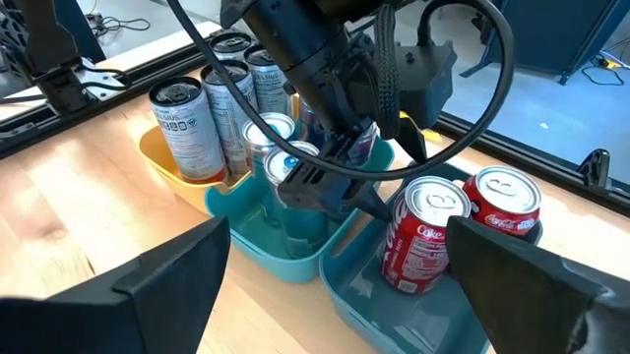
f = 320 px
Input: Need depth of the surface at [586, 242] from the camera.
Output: 38.2 cm.
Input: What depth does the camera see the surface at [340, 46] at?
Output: 22.4 cm.
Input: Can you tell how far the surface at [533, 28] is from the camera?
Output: 212.9 cm.
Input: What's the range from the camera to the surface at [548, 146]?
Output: 175.3 cm.
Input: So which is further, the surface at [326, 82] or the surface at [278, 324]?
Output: The surface at [278, 324].
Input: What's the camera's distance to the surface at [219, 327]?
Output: 32.0 cm.
